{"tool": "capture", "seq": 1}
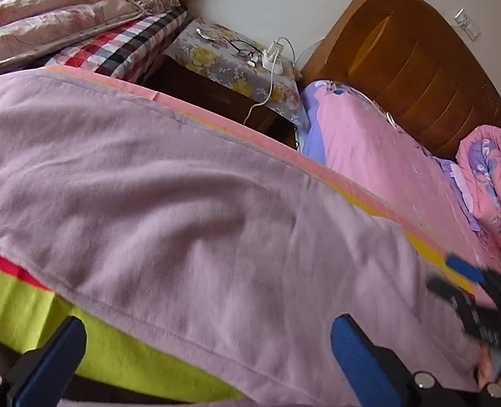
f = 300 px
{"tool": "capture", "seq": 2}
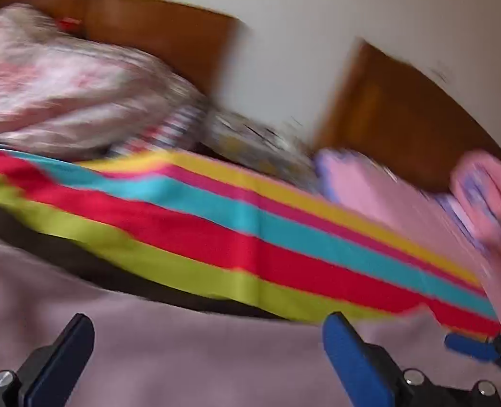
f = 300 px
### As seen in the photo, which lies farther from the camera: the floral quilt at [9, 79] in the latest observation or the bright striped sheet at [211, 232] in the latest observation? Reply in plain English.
The floral quilt is further away.

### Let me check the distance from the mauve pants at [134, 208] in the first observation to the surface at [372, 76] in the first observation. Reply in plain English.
It's about 51.7 inches.

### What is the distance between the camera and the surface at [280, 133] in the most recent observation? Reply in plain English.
Approximately 59.0 inches.

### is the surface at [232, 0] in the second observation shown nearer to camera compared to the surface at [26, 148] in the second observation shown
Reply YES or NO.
NO

